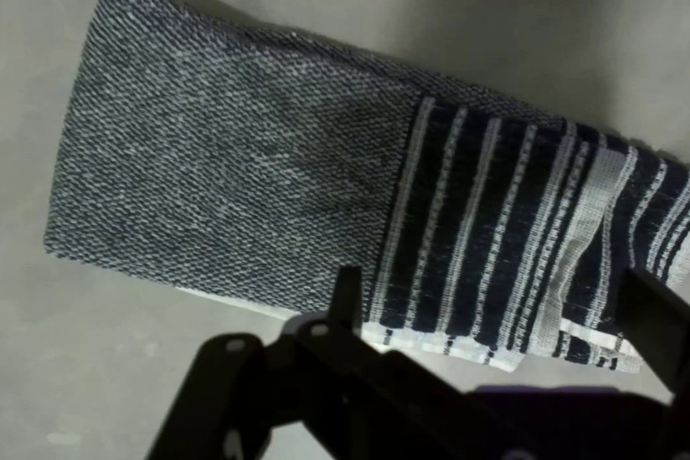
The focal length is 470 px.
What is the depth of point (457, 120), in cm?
25.4
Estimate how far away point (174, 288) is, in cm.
30.5
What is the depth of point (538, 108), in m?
0.29
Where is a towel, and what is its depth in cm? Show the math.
Location: (277, 158)
Edges: (66, 114), (680, 281)
Size in the image = √((680 - 66)² + (281 - 114)²) = 636 px
Actual size ≈ 36.0 cm
Distance = focal length × actual size / size in the image = 470 × 36.0 / 636 = 26.6 cm
